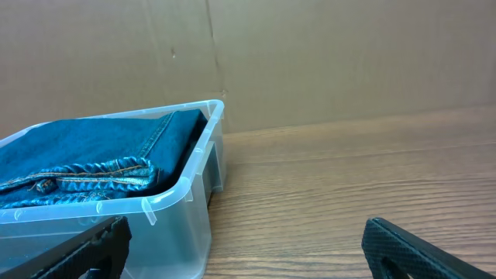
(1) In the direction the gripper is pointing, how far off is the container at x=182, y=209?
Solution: approximately 10.8 cm
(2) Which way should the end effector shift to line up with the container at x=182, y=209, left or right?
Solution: left
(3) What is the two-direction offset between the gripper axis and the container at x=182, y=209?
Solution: left by 5.8 cm; down by 8.2 cm
